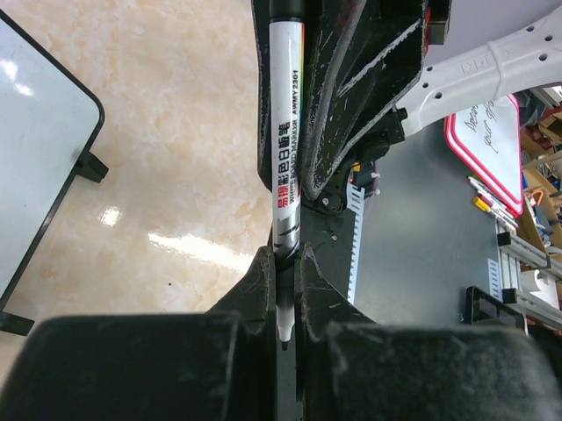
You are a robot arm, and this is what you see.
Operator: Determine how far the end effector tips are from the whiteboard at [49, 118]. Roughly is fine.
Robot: 27 centimetres
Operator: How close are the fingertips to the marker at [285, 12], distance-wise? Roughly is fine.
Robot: 9 centimetres
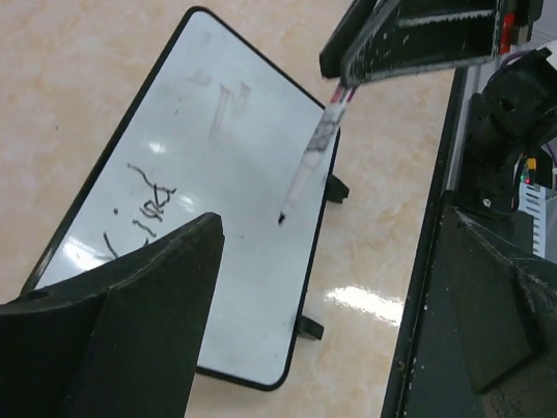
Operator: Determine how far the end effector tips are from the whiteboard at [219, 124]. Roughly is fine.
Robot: 24 centimetres
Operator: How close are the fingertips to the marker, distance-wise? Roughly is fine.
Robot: 6 centimetres
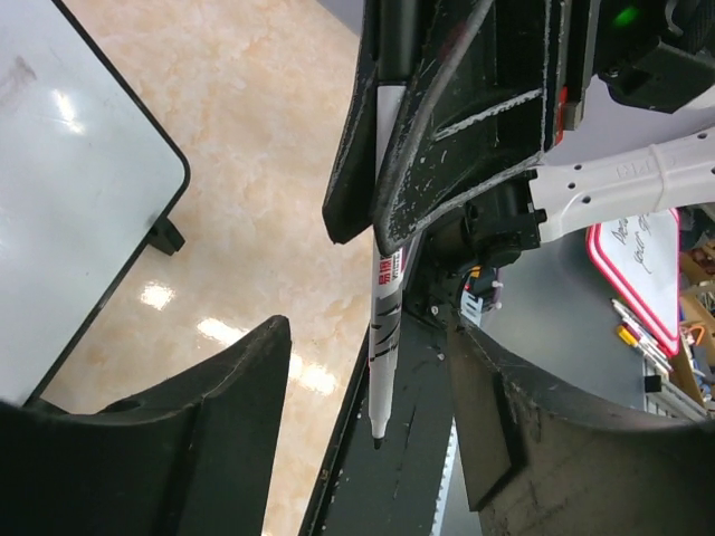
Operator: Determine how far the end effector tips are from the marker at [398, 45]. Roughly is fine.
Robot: 9 centimetres
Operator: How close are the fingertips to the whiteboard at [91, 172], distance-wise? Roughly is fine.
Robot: 25 centimetres
